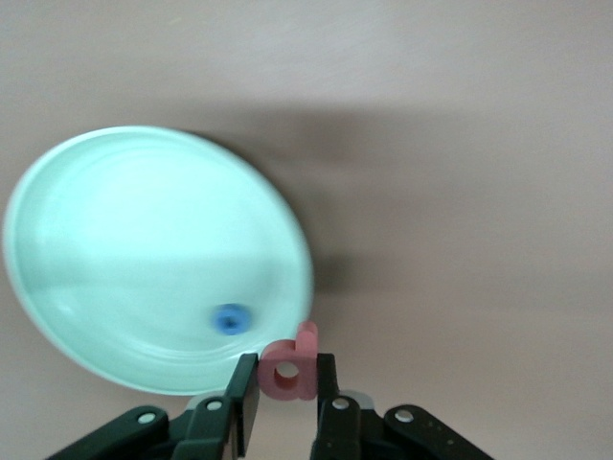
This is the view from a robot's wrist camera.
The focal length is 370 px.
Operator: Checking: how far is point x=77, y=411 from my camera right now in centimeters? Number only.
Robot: 32.7
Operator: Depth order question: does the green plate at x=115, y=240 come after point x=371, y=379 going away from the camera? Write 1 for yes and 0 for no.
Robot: 0
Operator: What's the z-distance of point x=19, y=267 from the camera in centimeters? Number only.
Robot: 24.8
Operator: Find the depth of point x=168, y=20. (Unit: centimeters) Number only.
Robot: 21.3
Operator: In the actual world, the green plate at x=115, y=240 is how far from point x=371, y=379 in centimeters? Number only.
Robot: 22.3
